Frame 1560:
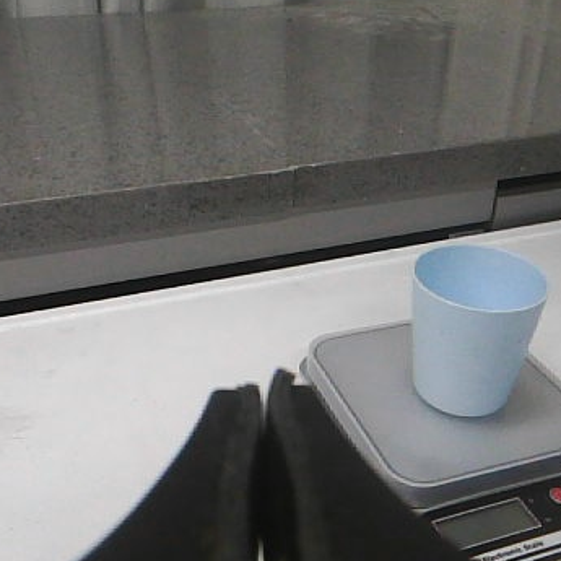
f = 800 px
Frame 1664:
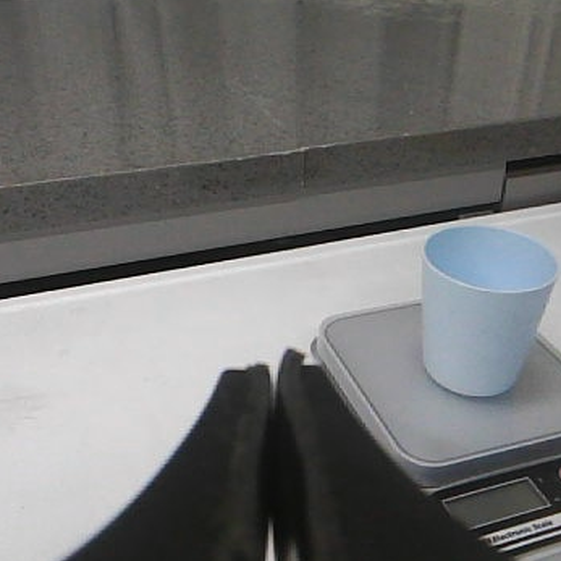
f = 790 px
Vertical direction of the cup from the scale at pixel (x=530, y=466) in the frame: up
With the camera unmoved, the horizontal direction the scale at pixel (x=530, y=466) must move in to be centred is left.
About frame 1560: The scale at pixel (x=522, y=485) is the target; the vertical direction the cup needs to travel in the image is down.
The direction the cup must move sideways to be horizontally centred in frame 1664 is left.
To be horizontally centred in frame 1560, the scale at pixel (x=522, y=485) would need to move left.
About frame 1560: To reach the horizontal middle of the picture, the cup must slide left.
